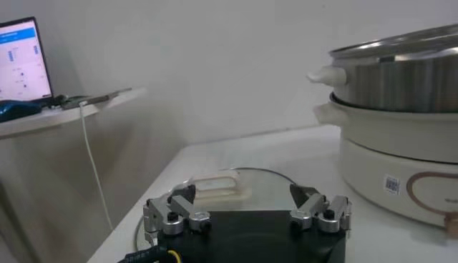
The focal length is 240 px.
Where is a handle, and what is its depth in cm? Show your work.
Pixel: (330, 76)
Opposite edges: (312, 72), (346, 79)
Apparent size = √((346 − 312)² + (79 − 72)²) = 35 px
Physical size ≈ 5.1 cm
Distance from the camera = focal length × physical size ÷ apparent size = 240 × 5.1 ÷ 35 = 35.0 cm
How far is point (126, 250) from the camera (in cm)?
34.3
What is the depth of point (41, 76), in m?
0.664
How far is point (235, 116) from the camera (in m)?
0.734
